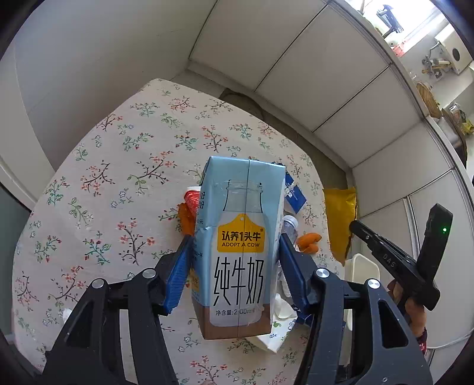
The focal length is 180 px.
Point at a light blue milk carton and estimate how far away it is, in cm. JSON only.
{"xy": [242, 193], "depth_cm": 10.1}
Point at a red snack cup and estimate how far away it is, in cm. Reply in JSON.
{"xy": [191, 197], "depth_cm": 22.7}
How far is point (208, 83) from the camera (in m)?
0.859
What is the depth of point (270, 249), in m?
0.101
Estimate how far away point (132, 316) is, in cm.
4.6
